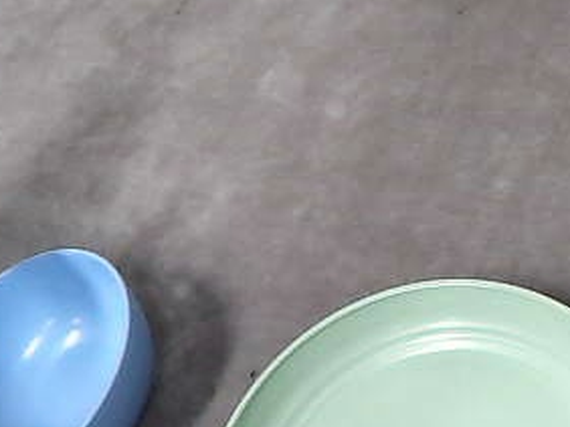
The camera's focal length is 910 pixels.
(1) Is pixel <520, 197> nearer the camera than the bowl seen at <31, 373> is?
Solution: yep
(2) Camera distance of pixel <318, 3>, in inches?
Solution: Roughly 23.6 inches from the viewpoint.
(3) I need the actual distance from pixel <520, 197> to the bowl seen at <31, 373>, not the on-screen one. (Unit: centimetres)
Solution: Roughly 28.4 centimetres in a straight line.
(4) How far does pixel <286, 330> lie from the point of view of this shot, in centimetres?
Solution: About 45.7 centimetres from the camera.
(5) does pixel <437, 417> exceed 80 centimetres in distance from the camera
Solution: nope
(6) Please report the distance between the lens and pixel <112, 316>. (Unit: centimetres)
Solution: Depth: 49.9 centimetres.
